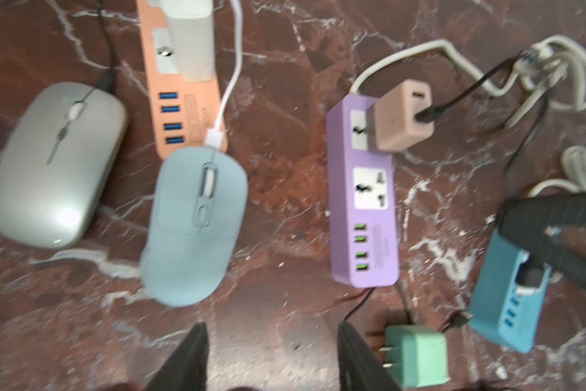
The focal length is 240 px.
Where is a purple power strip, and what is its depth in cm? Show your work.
Location: (369, 271)
Edges: (328, 192), (393, 188)
Apparent size = √((393 - 328)² + (192 - 188)²) = 65 px
Physical size ≈ 5.8 cm
Distance = focal length · physical size / apparent size = 240 · 5.8 / 65 = 21.4 cm
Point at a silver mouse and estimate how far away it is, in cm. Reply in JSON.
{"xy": [57, 159], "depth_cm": 15.3}
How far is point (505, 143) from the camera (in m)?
0.313
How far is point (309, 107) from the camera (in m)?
0.238
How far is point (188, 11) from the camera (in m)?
0.122
